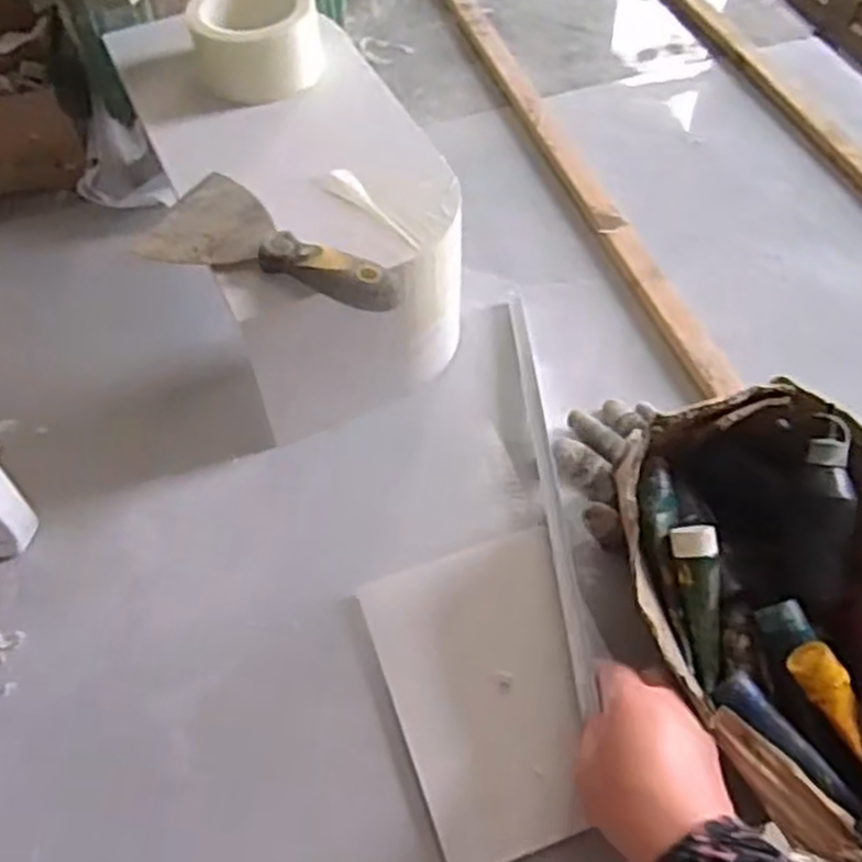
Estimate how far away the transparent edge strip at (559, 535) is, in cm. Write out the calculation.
Edge pixels: (520, 301), (595, 711)
Real span ≈ 32.1 cm
Apparent span = √((595 − 520)² + (711 − 301)²) = 417 px
Focal length ≈ 860 px
Distance from the camera = focal length × real span / apparent span = 860 × 32.1 / 417 = 66.2 cm
